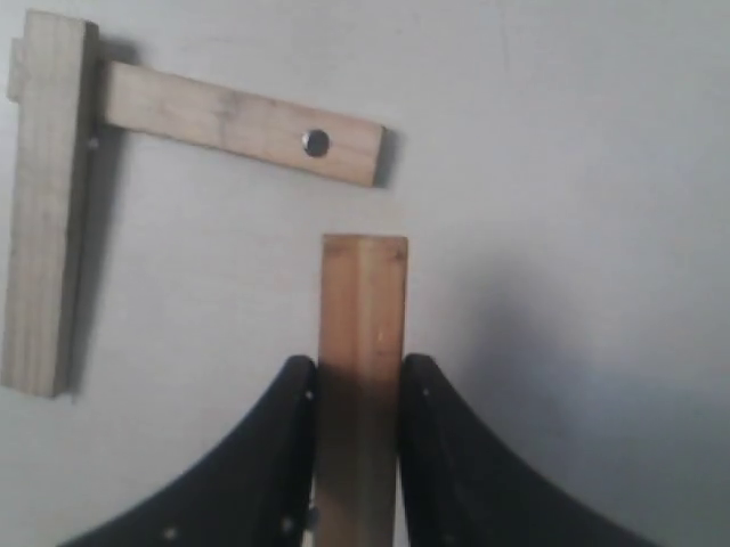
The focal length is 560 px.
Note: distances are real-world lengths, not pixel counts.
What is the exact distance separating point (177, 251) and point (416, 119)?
8.6 cm

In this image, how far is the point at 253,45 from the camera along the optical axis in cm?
17.4

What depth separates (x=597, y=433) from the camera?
0.171 m

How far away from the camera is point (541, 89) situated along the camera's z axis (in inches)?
6.57

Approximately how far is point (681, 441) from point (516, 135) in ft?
0.340

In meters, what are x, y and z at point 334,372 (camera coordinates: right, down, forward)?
(-0.005, 0.022, 0.103)

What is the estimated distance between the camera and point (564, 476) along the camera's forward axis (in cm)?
17.2

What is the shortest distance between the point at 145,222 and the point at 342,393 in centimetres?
10.8

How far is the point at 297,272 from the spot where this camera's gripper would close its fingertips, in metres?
0.065

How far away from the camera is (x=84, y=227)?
180mm

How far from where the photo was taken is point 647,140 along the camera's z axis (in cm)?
16.5

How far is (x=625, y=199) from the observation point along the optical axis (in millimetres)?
166

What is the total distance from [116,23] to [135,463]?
0.141 meters

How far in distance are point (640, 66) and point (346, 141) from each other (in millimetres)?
88

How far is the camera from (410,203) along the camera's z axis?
172mm

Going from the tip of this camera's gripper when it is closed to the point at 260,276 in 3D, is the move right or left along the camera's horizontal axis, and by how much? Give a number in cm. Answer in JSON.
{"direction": "left", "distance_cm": 3.2}

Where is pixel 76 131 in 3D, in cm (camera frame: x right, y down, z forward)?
(-8.4, -3.5, 16.7)

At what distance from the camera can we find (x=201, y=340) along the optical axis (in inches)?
7.09

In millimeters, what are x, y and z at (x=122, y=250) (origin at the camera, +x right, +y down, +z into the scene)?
(-77, 0, 181)

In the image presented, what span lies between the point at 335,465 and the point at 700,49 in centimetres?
15.8

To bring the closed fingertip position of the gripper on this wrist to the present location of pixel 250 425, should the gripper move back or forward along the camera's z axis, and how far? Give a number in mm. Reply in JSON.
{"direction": "back", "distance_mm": 36}

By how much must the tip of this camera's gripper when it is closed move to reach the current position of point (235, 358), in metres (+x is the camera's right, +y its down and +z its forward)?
(-0.040, 0.002, 0.059)
